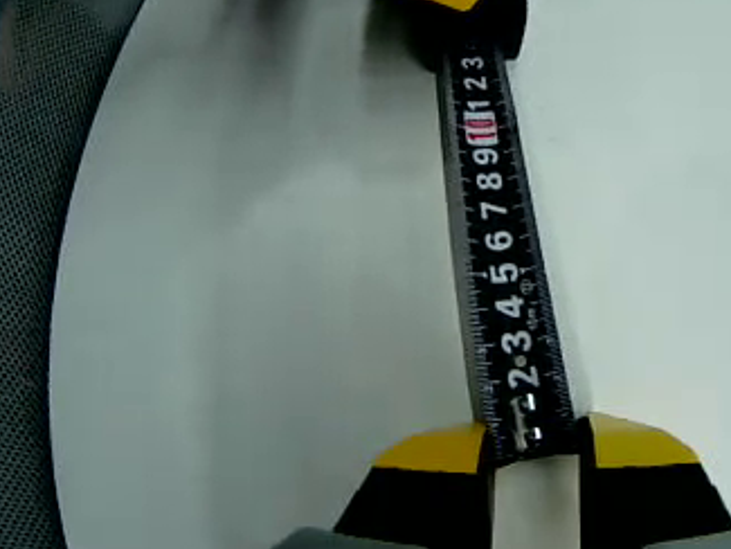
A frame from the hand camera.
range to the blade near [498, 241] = 12.6 centimeters
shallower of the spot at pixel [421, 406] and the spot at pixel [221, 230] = the spot at pixel [421, 406]
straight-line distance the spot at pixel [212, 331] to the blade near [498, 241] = 10.8 centimeters
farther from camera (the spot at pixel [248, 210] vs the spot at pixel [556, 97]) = the spot at pixel [248, 210]
